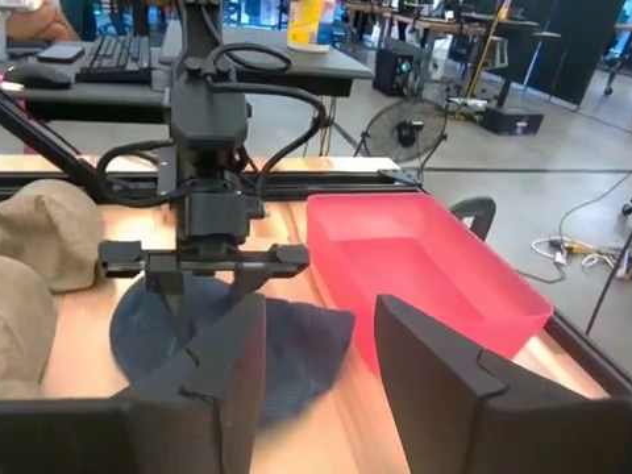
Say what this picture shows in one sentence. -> A robot gripper's dark fingers reach over a wooden table holding a dark fabric item, tan fabric items and an empty red bin, with another robot arm opposite and a workspace with desks and a fan behind.
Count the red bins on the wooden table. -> There is one red bin on the table.
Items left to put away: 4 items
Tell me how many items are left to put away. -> There are 4 items left to put away.
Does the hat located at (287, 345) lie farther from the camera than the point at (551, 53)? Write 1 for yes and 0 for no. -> 0
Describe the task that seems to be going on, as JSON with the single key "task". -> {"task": "handling soft fabric items on a table with robot grippers, possibly to put them in a bin"}
